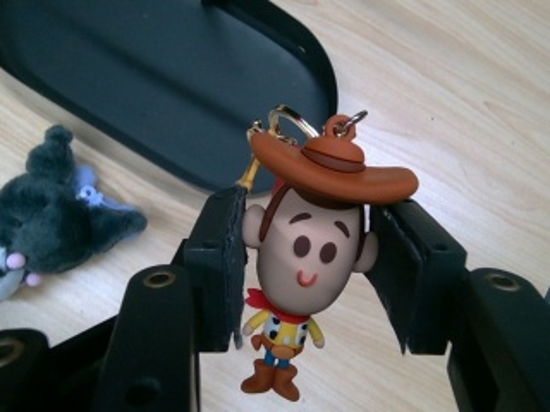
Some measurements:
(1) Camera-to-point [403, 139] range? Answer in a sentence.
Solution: Along the camera's viewing axis, point [403, 139] is 317 mm out.
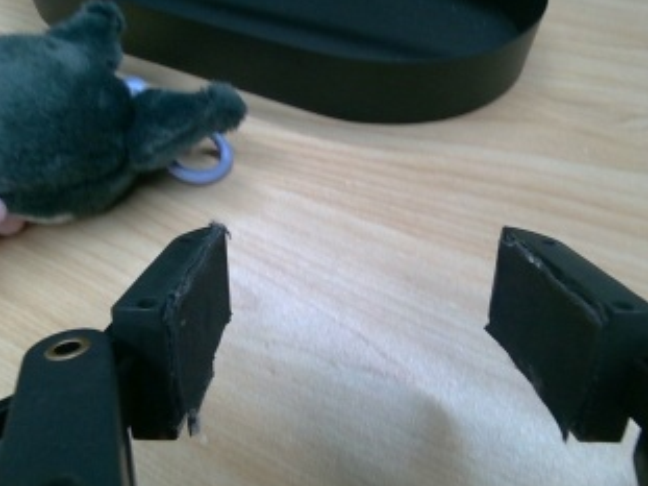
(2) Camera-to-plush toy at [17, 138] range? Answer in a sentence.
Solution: Along the camera's viewing axis, the plush toy at [17, 138] is 130 mm out.
